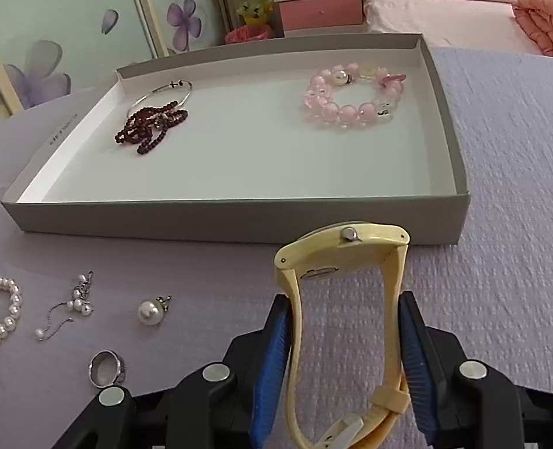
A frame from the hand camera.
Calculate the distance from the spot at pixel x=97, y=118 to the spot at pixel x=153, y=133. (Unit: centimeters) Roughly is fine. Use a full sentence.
Taking depth into account, the spot at pixel x=97, y=118 and the spot at pixel x=153, y=133 are 10 cm apart.
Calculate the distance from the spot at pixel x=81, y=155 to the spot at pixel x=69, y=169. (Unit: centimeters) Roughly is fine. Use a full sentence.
Taking depth into account, the spot at pixel x=81, y=155 and the spot at pixel x=69, y=169 are 2 cm apart.
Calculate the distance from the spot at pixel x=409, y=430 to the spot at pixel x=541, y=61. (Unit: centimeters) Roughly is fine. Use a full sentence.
Taking depth into account, the spot at pixel x=409, y=430 and the spot at pixel x=541, y=61 are 37 cm apart.
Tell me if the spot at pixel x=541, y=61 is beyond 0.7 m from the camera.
nope
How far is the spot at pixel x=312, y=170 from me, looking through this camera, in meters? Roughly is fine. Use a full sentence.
Relative to the camera, the spot at pixel x=312, y=170 sits at a depth of 0.22 m.
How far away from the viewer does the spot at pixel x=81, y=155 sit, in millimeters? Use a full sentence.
From the viewpoint of this photo, the spot at pixel x=81, y=155 is 305 mm away.
